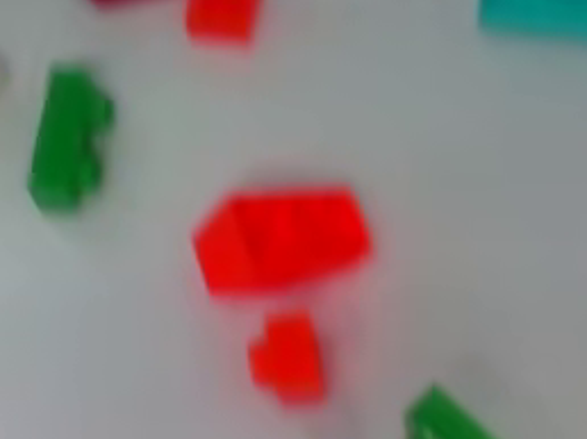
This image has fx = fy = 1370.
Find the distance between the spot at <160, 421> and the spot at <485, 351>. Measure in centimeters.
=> Approximately 7.0 cm
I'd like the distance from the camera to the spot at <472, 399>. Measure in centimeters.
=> Approximately 29.0 cm
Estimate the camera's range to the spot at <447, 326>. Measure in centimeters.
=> Approximately 29.7 cm
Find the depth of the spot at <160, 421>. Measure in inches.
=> Approximately 11.5 in
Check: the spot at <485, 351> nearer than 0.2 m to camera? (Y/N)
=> N
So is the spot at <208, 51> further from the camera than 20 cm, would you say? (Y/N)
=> Y
